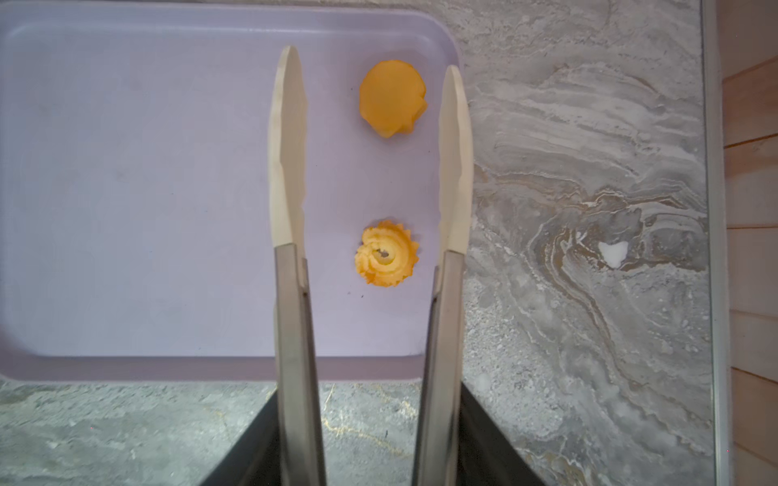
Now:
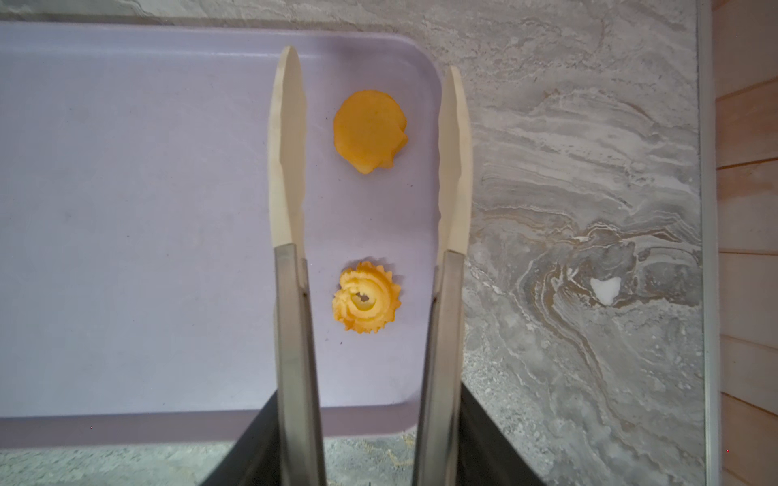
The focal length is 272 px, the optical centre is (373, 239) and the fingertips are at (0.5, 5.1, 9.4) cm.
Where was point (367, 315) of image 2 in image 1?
[387, 269]
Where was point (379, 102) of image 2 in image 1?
[401, 71]
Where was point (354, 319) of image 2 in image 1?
[375, 272]
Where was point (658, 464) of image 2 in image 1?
[666, 424]
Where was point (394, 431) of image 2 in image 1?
[412, 378]
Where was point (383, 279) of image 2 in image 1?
[402, 236]
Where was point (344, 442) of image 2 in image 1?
[364, 391]
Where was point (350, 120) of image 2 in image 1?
[374, 88]
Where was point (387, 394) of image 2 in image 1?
[403, 346]
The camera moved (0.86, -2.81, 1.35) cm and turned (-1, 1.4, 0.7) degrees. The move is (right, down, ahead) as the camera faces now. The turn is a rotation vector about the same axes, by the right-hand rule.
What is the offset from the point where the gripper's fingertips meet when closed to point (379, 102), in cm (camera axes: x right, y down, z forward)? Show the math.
Same point in image 1: (401, 71)
Lens distortion: small, but non-square pixels can throw off triangulation
Depth by eye ≈ 15.2 cm
Right of the camera ≈ 0.3 cm
Down from the camera ≈ -7.2 cm
Offset = (right, down, depth) - fingertips = (0.3, -7.2, 15.2) - (0.5, 5.1, 9.4) = (-0.2, -12.3, 5.8) cm
If I closed now, would that point be between the fingertips? no
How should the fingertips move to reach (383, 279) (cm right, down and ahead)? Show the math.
Same point in image 1: (402, 236)
Lens distortion: small
Corrected for the turn = (402, 236) rotated by (1, -1.4, -0.7) degrees = (395, 231)
Shift in y = 231 - 279 = -48 px
Pixels from centre = 231 - 239 = -8 px
Depth = (focal length * move down - pixels from centre * move ahead) / shift = (272 * (-2.81) - (-8) * 1.35) / (-48) = (-764.32 - (-10.8)) / (-48) = -753.52 / (-48) = 15.7 cm
Right of the camera ≈ 0.5 cm
Down from the camera ≈ 2.1 cm
Offset = (right, down, depth) - fingertips = (0.5, 2.1, 15.7) - (0.5, 5.1, 9.4) = (0.0, -3.0, 6.3) cm
If I closed now, would that point be between the fingertips? no
